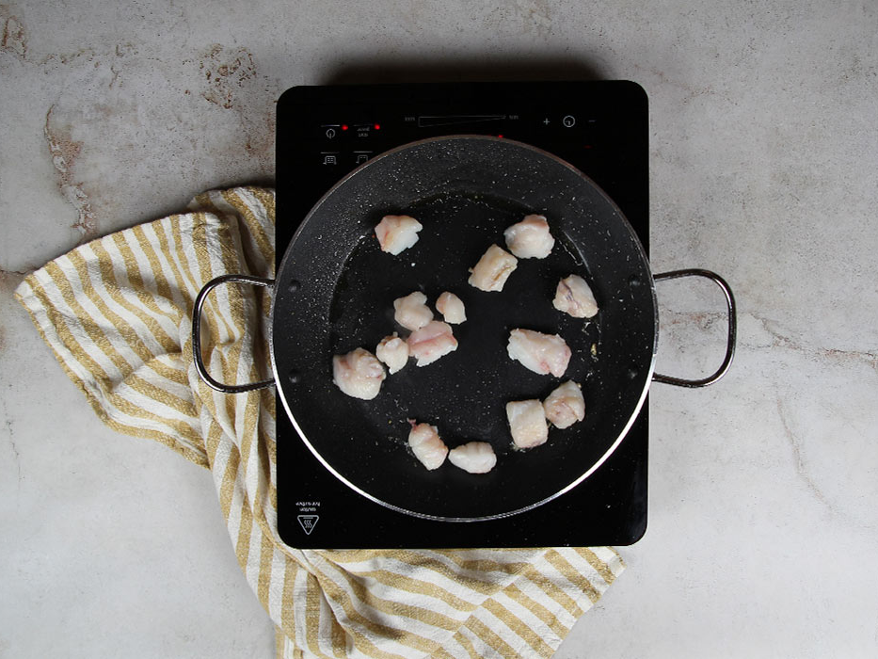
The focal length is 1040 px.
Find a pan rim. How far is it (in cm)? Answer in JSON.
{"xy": [402, 507], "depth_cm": 79.2}
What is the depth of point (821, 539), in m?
0.85
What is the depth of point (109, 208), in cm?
85.5
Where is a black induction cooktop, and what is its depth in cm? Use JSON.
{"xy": [436, 112], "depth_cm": 79.2}
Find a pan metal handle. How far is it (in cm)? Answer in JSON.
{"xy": [199, 333], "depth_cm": 76.2}
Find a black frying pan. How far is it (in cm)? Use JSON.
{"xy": [479, 372], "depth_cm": 79.9}
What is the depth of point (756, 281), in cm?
85.0
